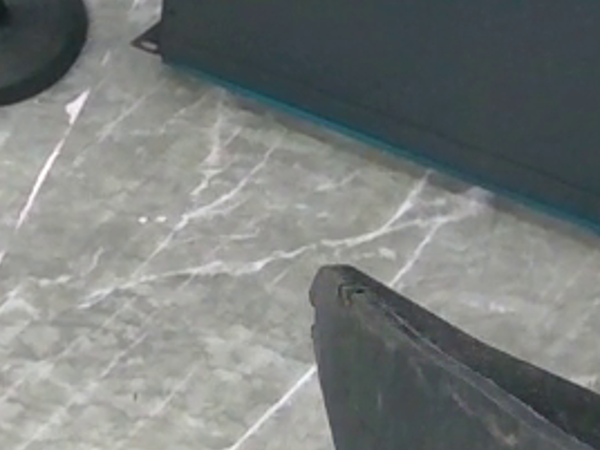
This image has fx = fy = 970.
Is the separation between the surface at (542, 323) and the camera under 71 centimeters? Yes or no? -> Yes
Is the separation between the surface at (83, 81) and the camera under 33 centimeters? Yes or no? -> No
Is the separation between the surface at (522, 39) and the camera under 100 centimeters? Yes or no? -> Yes
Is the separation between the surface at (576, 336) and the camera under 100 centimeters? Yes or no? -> Yes
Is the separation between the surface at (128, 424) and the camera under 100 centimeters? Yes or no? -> Yes
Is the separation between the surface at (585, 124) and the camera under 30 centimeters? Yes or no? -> No
